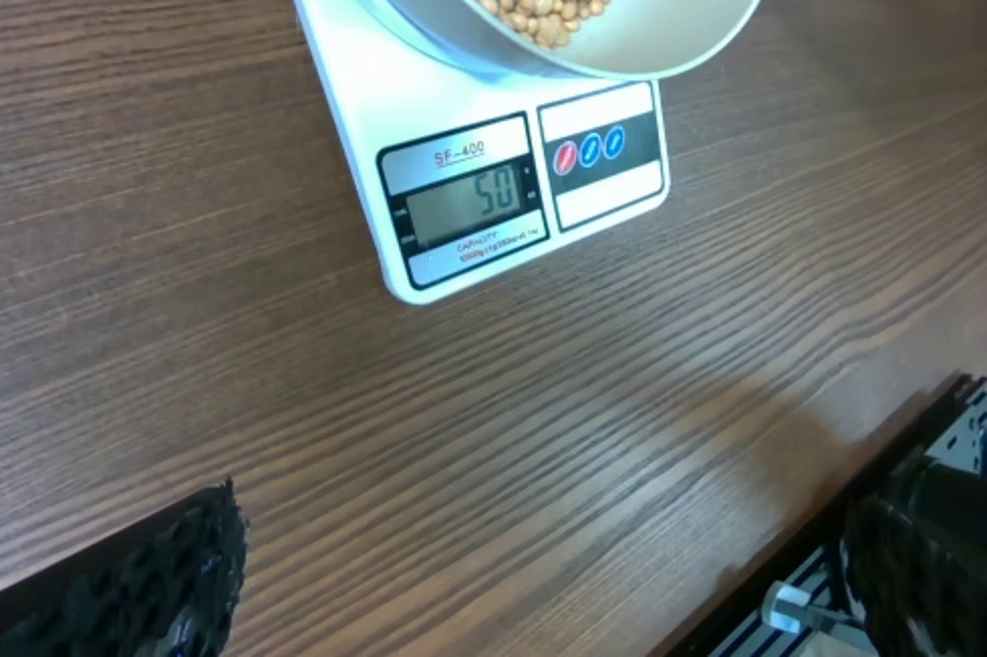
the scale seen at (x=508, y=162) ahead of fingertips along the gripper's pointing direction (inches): 7.6
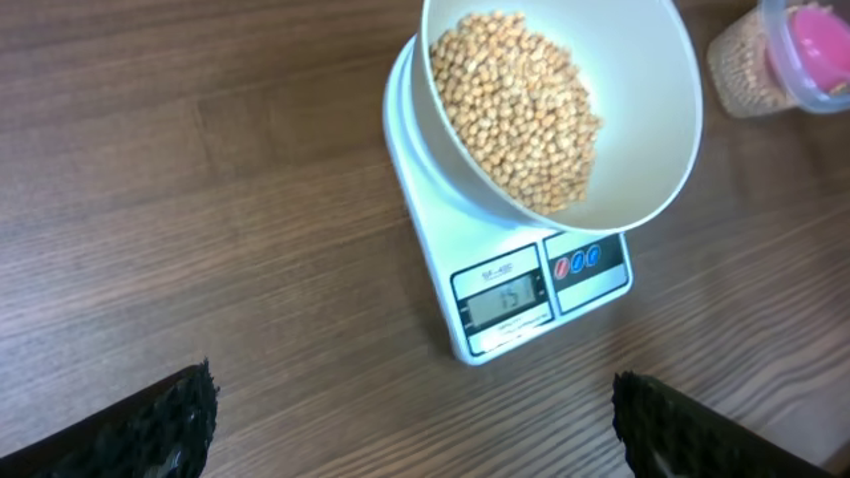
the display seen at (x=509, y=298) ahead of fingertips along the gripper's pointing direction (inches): 6.4
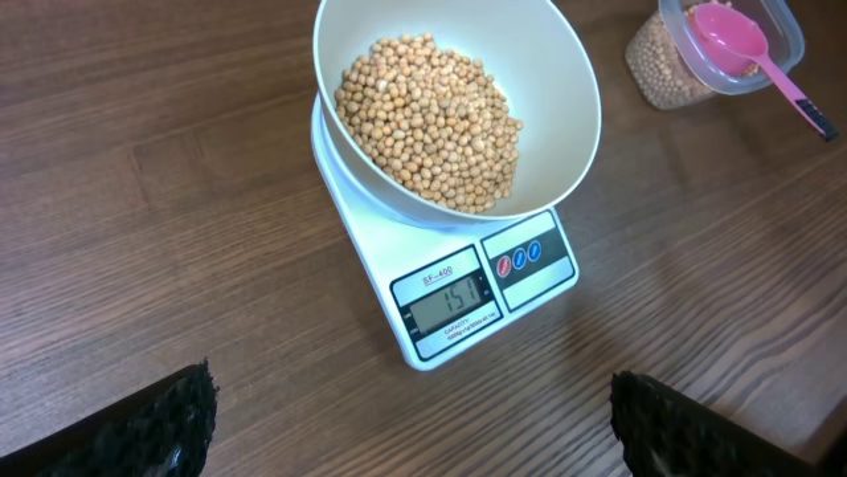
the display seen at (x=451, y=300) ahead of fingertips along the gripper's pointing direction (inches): 6.6
